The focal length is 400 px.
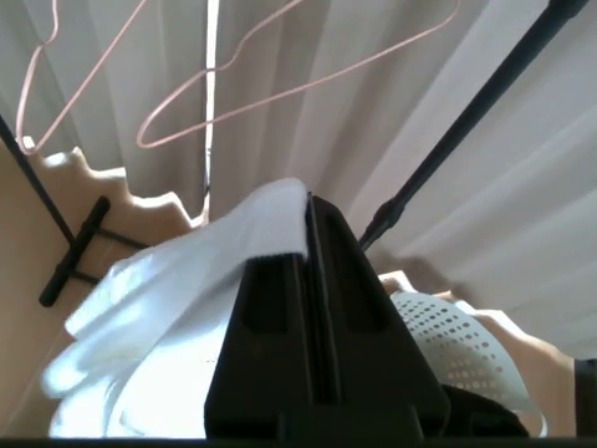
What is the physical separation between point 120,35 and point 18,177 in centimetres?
87.7

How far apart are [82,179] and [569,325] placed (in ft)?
5.572

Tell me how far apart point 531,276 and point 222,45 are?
101.2cm

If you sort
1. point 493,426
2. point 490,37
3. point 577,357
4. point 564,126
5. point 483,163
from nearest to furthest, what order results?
point 490,37, point 564,126, point 483,163, point 493,426, point 577,357

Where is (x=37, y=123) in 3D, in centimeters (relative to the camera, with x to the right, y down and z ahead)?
(-84.0, -32.4, 125.7)

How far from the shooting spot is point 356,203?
1070 millimetres

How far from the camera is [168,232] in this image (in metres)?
1.403

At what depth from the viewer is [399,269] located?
1396 mm

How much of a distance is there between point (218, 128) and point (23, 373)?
0.909 meters

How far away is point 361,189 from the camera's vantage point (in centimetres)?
101.6

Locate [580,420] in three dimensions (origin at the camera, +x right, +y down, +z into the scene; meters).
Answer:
(0.940, 0.656, 1.416)

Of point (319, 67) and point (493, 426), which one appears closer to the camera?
point (319, 67)

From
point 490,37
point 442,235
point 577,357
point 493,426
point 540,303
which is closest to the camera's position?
point 490,37

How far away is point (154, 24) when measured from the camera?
2.615 ft

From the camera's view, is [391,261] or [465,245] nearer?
[465,245]

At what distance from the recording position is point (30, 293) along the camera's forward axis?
3.997 feet

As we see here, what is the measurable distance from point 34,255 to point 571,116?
1.455m

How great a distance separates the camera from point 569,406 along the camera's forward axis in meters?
1.445

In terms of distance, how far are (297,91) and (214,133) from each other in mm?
273

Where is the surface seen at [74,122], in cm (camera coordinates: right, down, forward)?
(-67.5, -30.6, 118.2)

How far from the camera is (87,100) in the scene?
1071 mm

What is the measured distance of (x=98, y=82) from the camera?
987 mm

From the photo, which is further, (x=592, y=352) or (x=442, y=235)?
(x=592, y=352)
